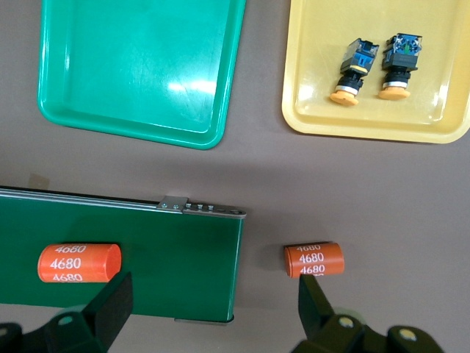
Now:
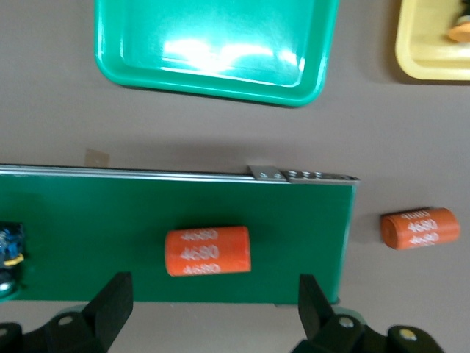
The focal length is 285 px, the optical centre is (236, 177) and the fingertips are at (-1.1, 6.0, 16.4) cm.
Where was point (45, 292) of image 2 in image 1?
out of view
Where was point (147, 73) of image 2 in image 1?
[83, 117]
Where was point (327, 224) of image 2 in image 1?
[218, 251]
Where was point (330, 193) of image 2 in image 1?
[218, 224]
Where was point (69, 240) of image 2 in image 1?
out of view
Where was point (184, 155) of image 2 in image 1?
[112, 184]
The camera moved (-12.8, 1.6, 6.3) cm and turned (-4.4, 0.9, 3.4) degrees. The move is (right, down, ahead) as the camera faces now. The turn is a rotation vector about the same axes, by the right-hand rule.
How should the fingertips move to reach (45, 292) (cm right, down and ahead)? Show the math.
In image 1: out of view, so can't triangulate
Estimated depth: about 31.5 cm
Right of the camera: about -21.5 cm
Down from the camera: about 12.8 cm
Offset = (right, down, depth) - fingertips = (-21.5, 12.8, 31.5) - (-1.1, 6.0, 16.4) = (-20.4, 6.8, 15.1) cm
Between the fingers? no
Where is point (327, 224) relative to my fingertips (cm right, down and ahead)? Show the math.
In image 1: (218, 251)
Lens distortion: small
Corrected for the turn = (218, 251) rotated by (4.4, -0.9, -3.4) degrees = (218, 229)
Parallax in x = 218 - 327 = -109 px
Pixels from centre = 218 - 236 = -18 px
Depth = (focal length * move right - pixels from centre * move ahead) / parallax = (285 * (-12.8) - (-18) * 6.3) / (-109) = (-3648 - (-113.4)) / (-109) = -3534.6 / (-109) = 32.4 cm
Right of the camera = (x - centre x) * depth / focal length = (327 - 236) * 32.4 / 285 = 10.3 cm
Down from the camera = (y - centre y) * depth / focal length = (224 - 177) * 32.4 / 285 = 5.3 cm
Offset = (right, down, depth) - fingertips = (10.3, 5.3, 32.4) - (-1.1, 6.0, 16.4) = (11.4, -0.7, 16.0) cm
Between the fingers? no
